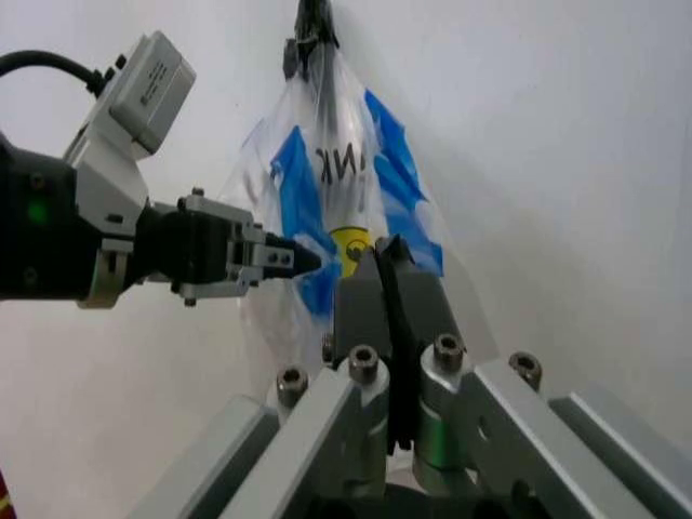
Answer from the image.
camera-to-surface at (382,338) distance (cm): 10.0
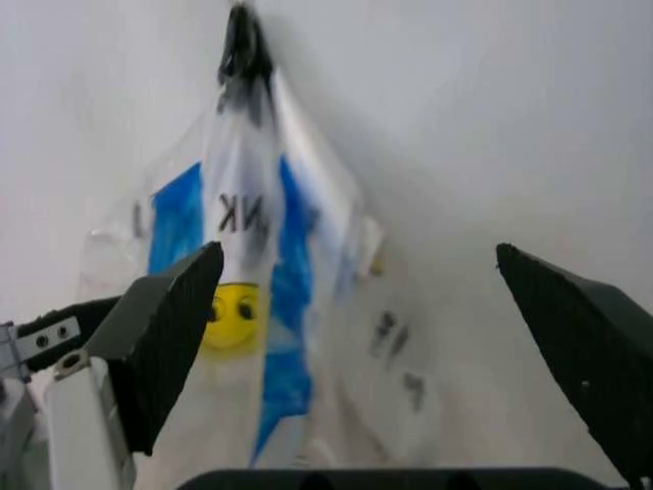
camera-to-surface at (30,82) distance (cm): 49.1
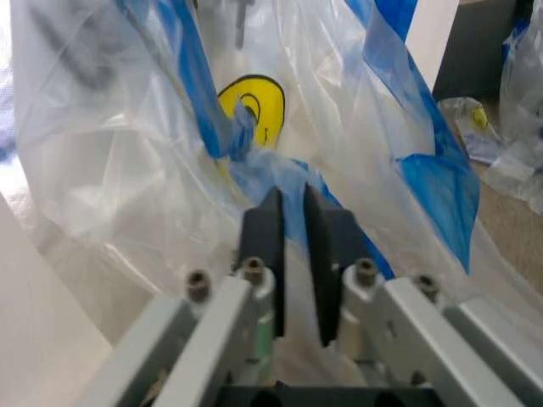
camera-to-surface at (23,310) distance (cm): 29.7
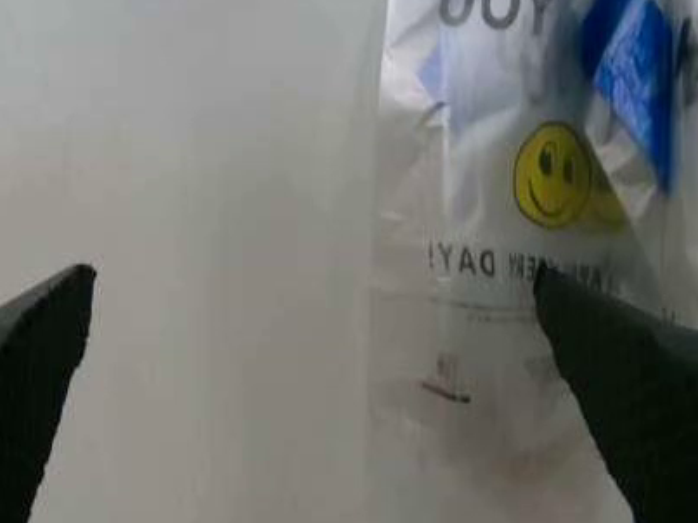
camera-to-garbage bag at (548,196) distance (cm): 44.8
